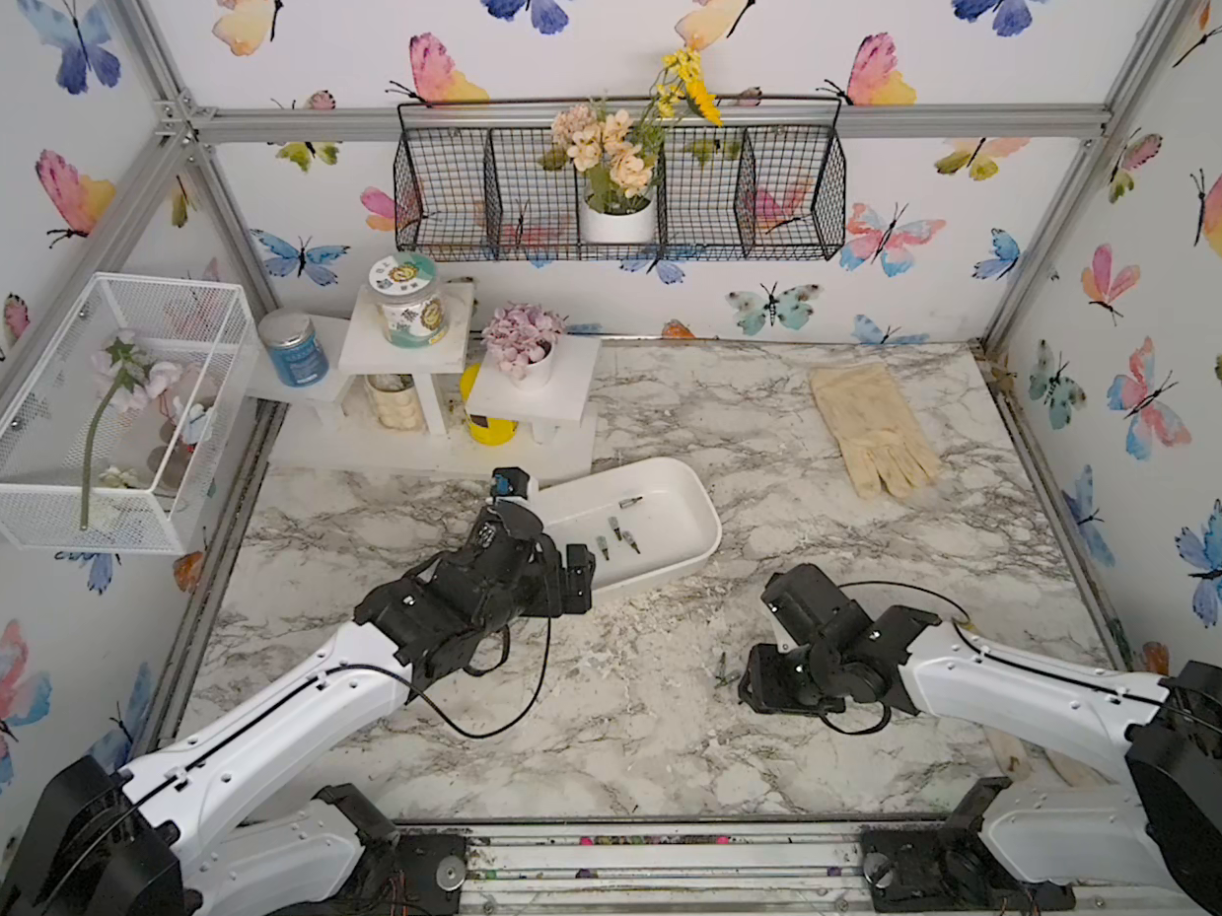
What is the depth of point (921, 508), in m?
1.037
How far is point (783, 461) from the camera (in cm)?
108.9
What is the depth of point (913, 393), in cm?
116.4
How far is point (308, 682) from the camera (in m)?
0.503
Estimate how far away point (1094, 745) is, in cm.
48.1
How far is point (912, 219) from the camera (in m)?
1.095
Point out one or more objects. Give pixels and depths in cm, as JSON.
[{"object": "pink flower pot", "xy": [522, 337], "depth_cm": 88.3}, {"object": "white wire mesh basket", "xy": [130, 419], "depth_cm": 75.9}, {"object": "green lidded jar", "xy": [411, 315], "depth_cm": 86.6}, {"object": "blue tin can", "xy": [291, 337], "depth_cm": 90.9}, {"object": "artificial flower stem", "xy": [131, 380], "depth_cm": 76.3}, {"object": "white stepped display shelf", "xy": [384, 410], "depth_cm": 107.1}]
